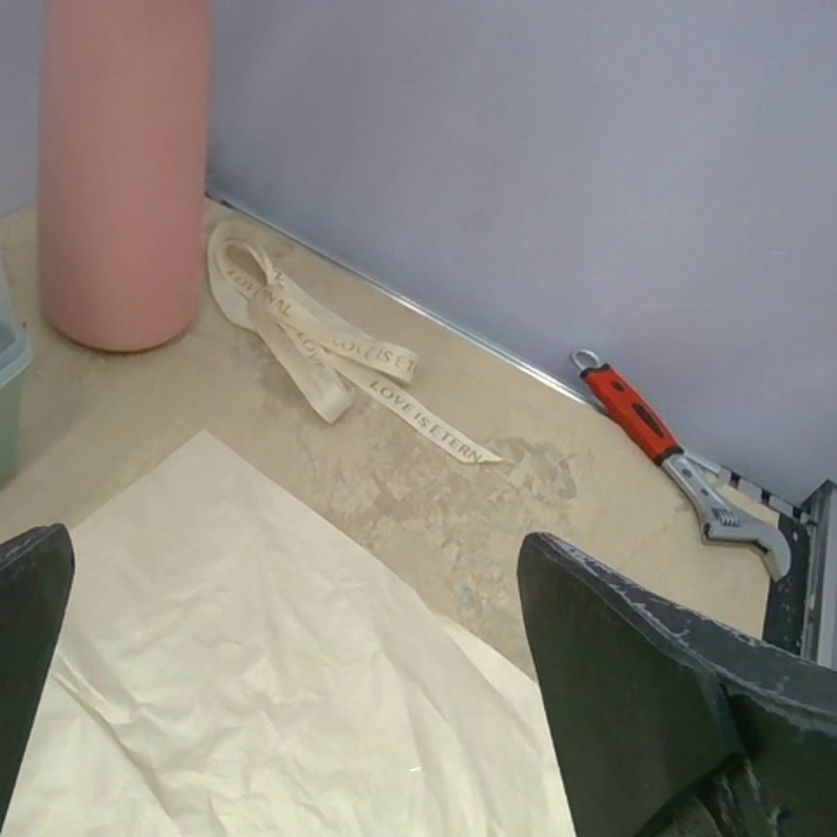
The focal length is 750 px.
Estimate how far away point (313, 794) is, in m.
0.41
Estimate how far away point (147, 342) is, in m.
0.58
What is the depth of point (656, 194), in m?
0.60
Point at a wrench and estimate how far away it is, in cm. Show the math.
Position in the image: (729, 527)
Opposite edges: (587, 385), (783, 576)
Apparent size = sqrt((783 - 587)^2 + (576 - 385)^2) = 274 px
True size: about 22.1 cm
Distance = focal length * true size / apparent size = 750 * 22.1 / 274 = 60.5 cm
